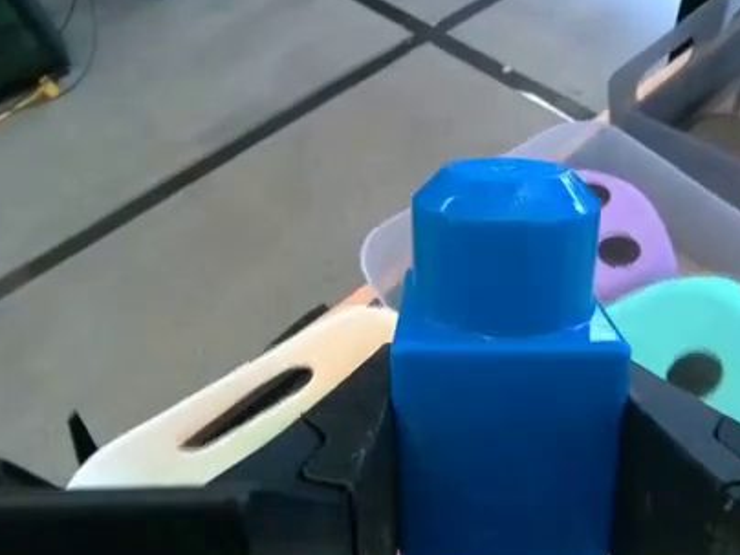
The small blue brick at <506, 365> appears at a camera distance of 8 centimetres.
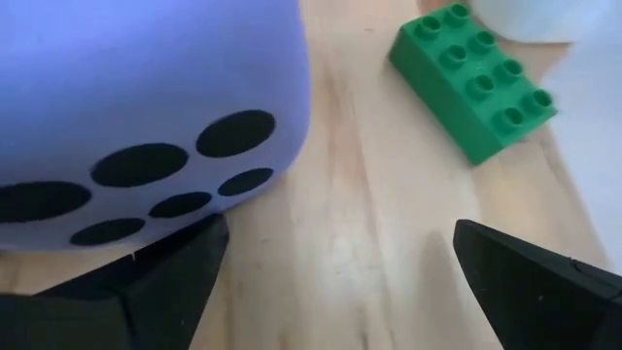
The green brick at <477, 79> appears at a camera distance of 11 centimetres.
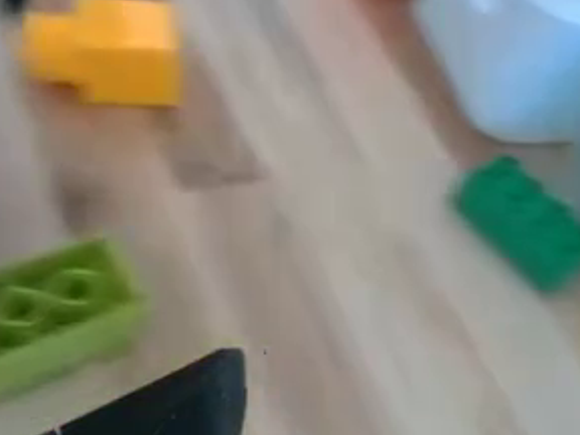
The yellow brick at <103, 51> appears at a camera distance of 28 centimetres.
